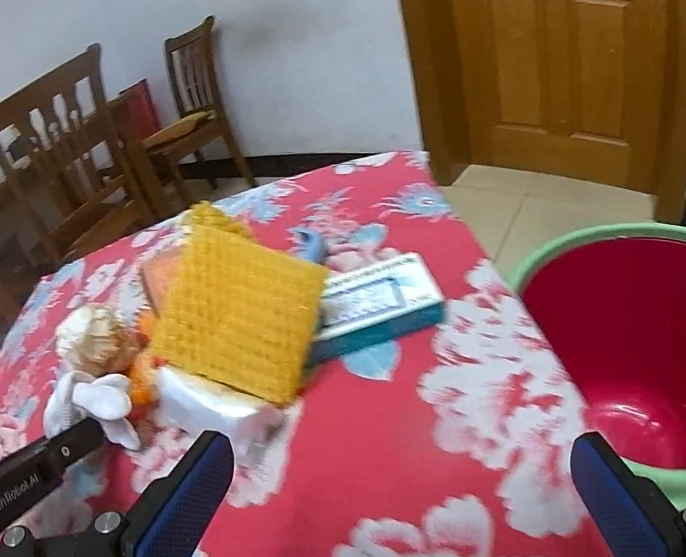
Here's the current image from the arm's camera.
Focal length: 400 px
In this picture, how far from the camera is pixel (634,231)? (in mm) 286 millimetres
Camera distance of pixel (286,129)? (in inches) 70.7 inches
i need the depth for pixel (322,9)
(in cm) 130.5 centimetres
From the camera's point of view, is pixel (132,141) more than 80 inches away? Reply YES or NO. NO
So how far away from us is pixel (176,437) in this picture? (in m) 0.213 metres
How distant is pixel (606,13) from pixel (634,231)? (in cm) 122.1 centimetres
